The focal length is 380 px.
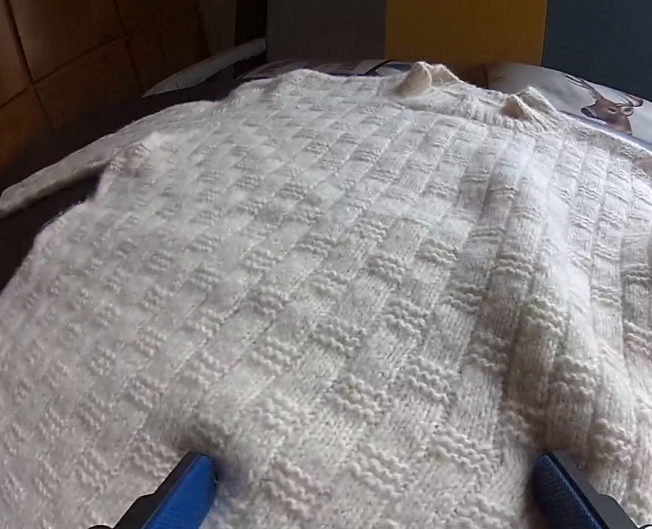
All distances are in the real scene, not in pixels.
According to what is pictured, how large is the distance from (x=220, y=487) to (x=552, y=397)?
0.11 m

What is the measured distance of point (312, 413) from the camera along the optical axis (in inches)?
4.53

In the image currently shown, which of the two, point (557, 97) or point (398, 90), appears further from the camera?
point (557, 97)

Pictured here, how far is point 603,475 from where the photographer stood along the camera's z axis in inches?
3.11

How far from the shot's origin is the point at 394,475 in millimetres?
98

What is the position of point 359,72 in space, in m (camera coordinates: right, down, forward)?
(0.056, -0.400, 0.706)

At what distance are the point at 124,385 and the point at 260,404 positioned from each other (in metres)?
0.06

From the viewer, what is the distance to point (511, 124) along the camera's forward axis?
250mm

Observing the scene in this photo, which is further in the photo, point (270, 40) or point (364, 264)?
point (270, 40)

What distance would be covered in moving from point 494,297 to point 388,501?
8.6 cm

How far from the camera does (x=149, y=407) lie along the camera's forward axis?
125 millimetres

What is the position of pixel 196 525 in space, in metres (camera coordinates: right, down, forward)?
(-0.041, 0.072, 0.086)

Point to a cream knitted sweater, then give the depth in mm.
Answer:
(350, 293), 153 mm

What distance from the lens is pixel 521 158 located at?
0.21 meters

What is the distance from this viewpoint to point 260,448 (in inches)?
4.17

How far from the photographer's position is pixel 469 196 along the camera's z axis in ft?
0.62

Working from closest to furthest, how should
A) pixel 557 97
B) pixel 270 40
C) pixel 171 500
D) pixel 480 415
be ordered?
pixel 171 500 → pixel 480 415 → pixel 557 97 → pixel 270 40

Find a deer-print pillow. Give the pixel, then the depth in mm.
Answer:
[614, 108], 503 mm

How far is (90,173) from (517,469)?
0.44 m
